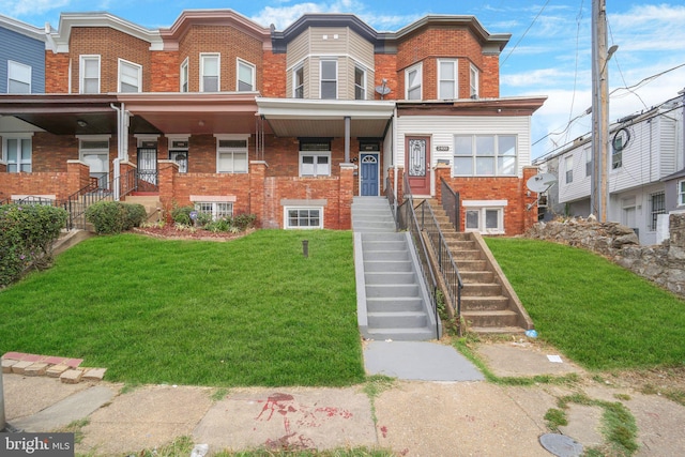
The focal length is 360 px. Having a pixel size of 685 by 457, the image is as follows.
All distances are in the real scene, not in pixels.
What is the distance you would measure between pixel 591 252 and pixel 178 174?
42.8 ft

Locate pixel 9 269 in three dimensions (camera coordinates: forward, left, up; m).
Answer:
(7.16, 6.69, -0.82)

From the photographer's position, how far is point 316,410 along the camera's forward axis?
3660 mm

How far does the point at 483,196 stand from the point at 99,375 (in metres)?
12.6

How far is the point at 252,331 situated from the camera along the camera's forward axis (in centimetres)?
532

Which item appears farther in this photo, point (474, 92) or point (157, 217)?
point (474, 92)

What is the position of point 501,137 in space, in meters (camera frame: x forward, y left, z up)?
(13.79, -6.14, 3.51)

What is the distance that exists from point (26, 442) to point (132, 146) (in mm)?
15250

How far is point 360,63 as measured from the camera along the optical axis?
1556 centimetres

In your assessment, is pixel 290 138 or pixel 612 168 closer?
pixel 290 138

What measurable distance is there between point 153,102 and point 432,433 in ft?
45.8

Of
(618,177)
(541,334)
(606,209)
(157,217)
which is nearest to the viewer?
(541,334)

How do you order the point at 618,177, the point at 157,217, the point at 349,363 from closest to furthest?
the point at 349,363 → the point at 157,217 → the point at 618,177

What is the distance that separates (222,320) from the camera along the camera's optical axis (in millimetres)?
5641

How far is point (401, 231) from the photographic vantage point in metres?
9.89

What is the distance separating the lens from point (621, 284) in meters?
7.51

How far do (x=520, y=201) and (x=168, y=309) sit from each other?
12.3m

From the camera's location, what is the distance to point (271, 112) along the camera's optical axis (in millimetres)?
13000

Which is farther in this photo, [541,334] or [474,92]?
[474,92]

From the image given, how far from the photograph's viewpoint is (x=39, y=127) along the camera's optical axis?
15.2m

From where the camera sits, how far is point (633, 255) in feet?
27.5

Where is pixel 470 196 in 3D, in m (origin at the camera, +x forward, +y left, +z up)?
(13.41, -4.80, 1.21)

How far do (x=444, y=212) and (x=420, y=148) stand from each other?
3485mm
